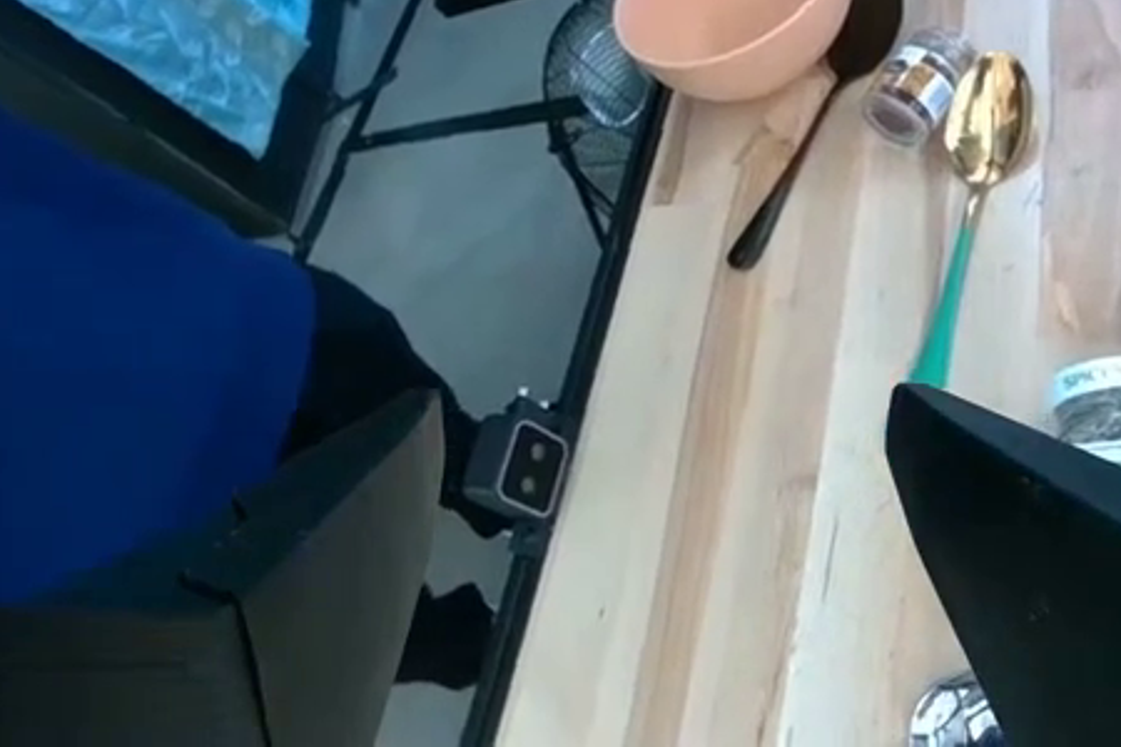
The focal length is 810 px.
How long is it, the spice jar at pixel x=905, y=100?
Roughly 2.4 inches
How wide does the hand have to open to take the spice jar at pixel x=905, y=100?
Roughly 1.5 inches
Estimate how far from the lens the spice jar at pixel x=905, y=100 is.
Roughly 16.3 inches
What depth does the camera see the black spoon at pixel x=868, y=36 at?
Roughly 18.9 inches
